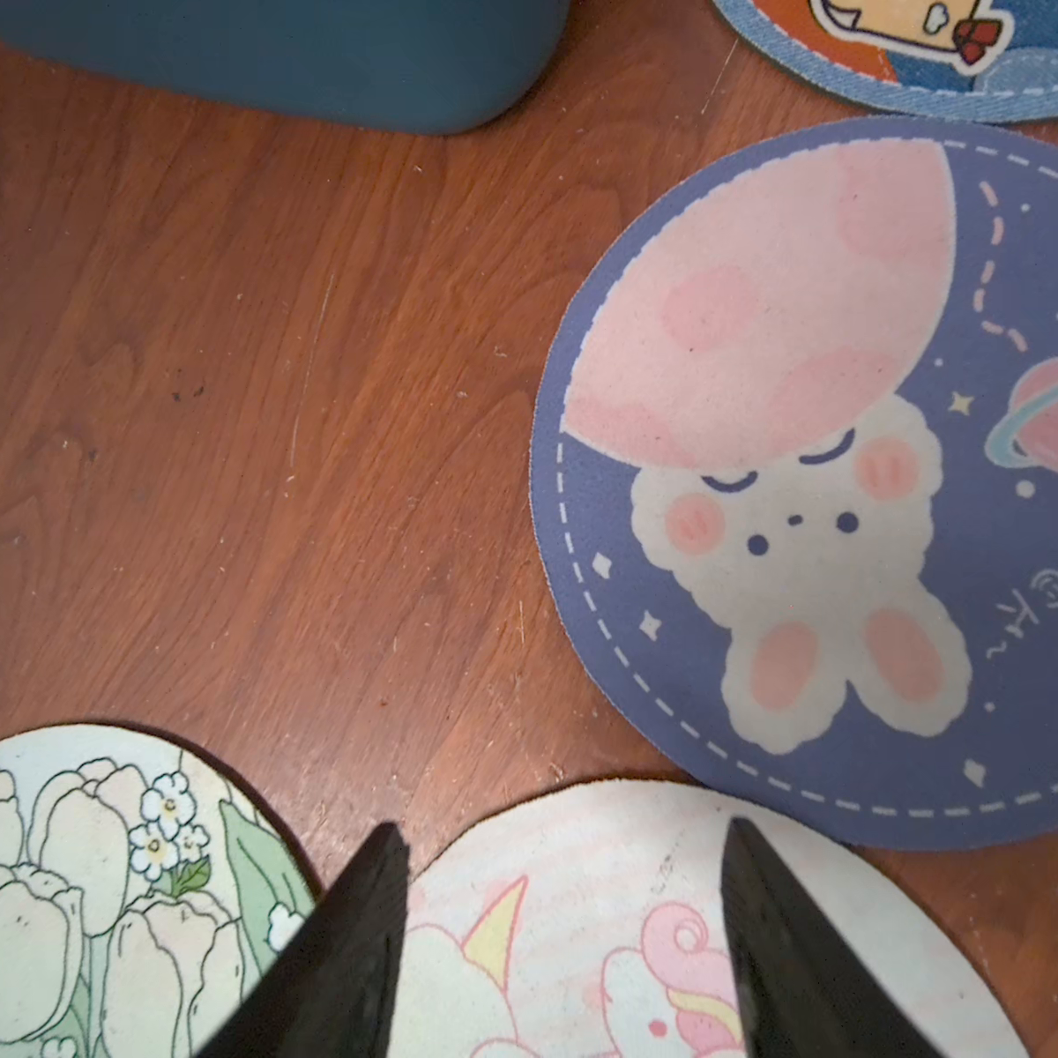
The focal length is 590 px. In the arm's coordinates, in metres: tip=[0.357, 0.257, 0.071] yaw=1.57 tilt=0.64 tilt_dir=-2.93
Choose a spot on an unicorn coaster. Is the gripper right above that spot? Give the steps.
Unicorn coaster: pixel (664, 972)
Spot straight below the gripper: (608, 773)
Gap right in the image ≈ 0.013 m
Gap up in the image ≈ -0.043 m
Image right, in the arm's axes = (cos(yaw), sin(yaw)) = (cos(1.57), sin(1.57)) = (0.001, 1.000)
Image up, in the arm's axes = (-sin(yaw), cos(yaw)) = (-1.000, 0.001)
Move = gap right × image right + gap up × image up = 0.013 × (0.001, 1.000) + (-0.043) × (-1.000, 0.001) = (0.043, 0.013) m
Target = tip + move = (0.357, 0.257) + (0.043, 0.013) = (0.400, 0.270) m
Length of the move = √(0.043² + 0.013²) = 0.045 m
Lined up (within 0.02 m)? 0.045 ≥ 0.02, so no
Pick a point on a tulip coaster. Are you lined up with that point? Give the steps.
Tulip coaster: pixel (25, 897)
Spot straight below the gripper: (608, 773)
Gap right in the image ≈ -0.172 m
Gap up in the image ≈ -0.040 m
Image right, in the arm's axes = (cos(yaw), sin(yaw)) = (cos(1.57), sin(1.57)) = (0.001, 1.000)
Image up, in the arm's axes = (-sin(yaw), cos(yaw)) = (-1.000, 0.001)
Move = gap right × image right + gap up × image up = -0.172 × (0.001, 1.000) + (-0.040) × (-1.000, 0.001) = (0.040, -0.172) m
Target = tip + move = (0.357, 0.257) + (0.040, -0.172) = (0.397, 0.085) m
Length of the move = √(0.040² + (-0.172)²) = 0.177 m
Lined up (within 0.02 m)? 0.177 ≥ 0.02, so no
